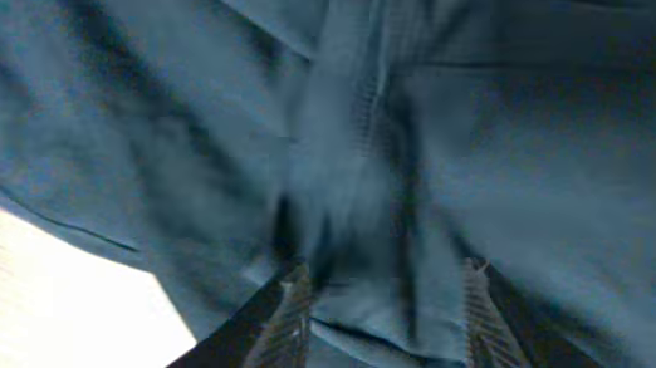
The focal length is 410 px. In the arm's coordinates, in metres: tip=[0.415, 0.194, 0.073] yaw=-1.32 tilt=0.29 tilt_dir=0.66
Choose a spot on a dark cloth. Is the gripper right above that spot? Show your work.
Dark cloth: at (363, 142)
Going straight down, the gripper lands at: (407, 199)
Offset right in the picture ≈ -0.017 m
Offset up in the picture ≈ 0.023 m
Picture right, in the arm's axes = (cos(yaw), sin(yaw)) = (cos(-1.32), sin(-1.32)) = (0.248, -0.969)
Picture up, in the arm's axes = (-sin(yaw), cos(yaw)) = (0.969, 0.248)
Move = offset right · picture right + offset up · picture up = -0.017 · (0.248, -0.969) + 0.023 · (0.969, 0.248) = (0.018, 0.022) m
Target = tip + move = (0.415, 0.194) + (0.018, 0.022) = (0.433, 0.216) m
Distance to move = √(0.018² + 0.022²) = 0.028 m
Lined up (within 0.02 m)? 0.028 ≥ 0.02, so no
